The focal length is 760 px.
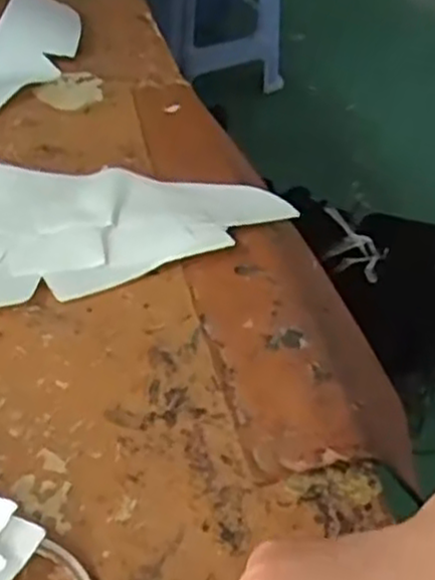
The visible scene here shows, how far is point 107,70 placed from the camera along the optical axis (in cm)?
59.5

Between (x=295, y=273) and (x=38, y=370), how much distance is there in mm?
160

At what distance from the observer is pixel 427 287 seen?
130.9 cm

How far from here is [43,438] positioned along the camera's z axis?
1.184ft

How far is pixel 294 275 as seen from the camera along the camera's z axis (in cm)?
44.9

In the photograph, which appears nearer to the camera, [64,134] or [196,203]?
[196,203]

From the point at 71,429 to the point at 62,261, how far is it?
10.7cm

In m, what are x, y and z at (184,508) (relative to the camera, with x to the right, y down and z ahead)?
(-0.015, 0.097, 0.341)

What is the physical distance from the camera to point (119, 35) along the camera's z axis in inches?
24.83

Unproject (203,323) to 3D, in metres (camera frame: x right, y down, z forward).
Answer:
(-0.008, 0.018, 0.416)

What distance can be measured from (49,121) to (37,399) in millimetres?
233

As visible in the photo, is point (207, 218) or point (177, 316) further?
point (207, 218)

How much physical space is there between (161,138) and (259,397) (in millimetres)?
226

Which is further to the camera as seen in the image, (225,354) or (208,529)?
(225,354)

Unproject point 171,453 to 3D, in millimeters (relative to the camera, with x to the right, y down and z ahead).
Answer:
(-22, 77, 359)

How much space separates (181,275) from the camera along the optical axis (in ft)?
1.430

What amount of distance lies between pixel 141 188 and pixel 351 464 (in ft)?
0.715

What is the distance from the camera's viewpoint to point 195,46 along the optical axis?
69.64 inches

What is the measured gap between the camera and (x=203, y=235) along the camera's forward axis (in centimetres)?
44.5

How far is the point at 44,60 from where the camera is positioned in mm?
574

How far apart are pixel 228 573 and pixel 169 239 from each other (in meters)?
0.194

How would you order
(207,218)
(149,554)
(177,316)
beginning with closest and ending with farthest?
(149,554) < (177,316) < (207,218)

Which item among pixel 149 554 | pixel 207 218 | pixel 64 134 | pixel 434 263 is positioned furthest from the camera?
pixel 434 263
